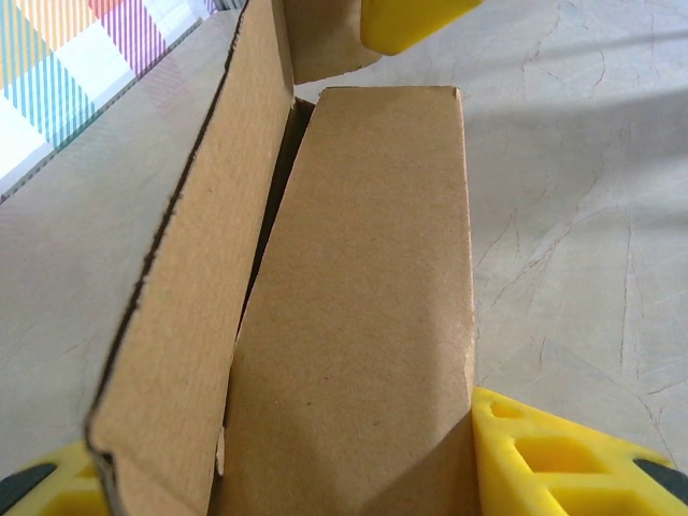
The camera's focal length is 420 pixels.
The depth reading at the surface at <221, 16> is 0.70 m.
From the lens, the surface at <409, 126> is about 0.13 m away.
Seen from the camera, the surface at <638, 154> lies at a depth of 0.30 m.
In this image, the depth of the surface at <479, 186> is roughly 0.32 m.
